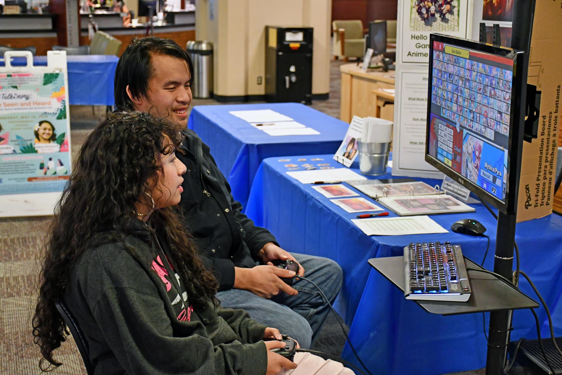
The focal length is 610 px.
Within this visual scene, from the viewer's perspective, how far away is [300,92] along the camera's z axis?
28.3 ft

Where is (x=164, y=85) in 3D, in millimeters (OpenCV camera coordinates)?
(-377, -328, 1960)

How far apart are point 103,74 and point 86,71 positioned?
0.18 meters

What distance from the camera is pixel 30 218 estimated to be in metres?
4.14

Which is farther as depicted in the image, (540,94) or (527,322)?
(527,322)

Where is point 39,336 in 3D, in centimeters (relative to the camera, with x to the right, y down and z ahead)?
(-53, 33, 134)

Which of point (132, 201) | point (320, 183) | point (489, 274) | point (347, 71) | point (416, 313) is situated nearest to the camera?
point (132, 201)

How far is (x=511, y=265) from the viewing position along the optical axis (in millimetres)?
1577

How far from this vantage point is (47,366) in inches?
93.2

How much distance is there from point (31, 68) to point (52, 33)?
20.6ft

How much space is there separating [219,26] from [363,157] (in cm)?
641

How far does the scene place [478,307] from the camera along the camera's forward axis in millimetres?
1402

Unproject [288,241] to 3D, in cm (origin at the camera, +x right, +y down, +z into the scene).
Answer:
(3, 23, 262)

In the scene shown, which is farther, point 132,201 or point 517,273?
point 517,273

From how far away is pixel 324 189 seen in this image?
238 centimetres

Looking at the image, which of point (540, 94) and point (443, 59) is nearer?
point (540, 94)

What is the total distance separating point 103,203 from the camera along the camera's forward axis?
4.05ft

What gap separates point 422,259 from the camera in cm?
162

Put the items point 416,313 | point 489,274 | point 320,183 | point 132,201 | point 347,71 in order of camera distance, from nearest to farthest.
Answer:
point 132,201
point 489,274
point 416,313
point 320,183
point 347,71

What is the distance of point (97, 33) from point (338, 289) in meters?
7.17

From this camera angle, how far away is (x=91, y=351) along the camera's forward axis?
1.27 meters

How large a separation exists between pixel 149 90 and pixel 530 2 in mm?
1144

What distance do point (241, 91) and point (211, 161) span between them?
6875 mm
